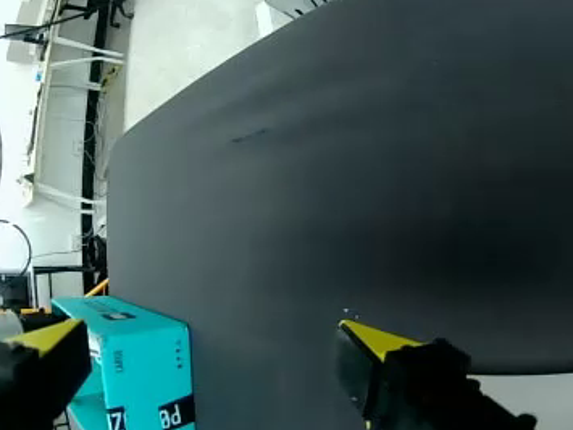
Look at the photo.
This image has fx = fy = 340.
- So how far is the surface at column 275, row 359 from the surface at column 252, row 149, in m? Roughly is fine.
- About 0.27 metres.
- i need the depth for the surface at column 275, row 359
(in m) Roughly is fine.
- Looks like 0.40 metres.
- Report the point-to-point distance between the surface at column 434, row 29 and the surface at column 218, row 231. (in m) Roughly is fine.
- Somewhere around 0.38 metres.
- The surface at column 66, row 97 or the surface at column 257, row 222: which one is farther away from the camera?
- The surface at column 66, row 97 lies farther out.
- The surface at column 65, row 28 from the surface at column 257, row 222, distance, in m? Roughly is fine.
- ~3.84 metres
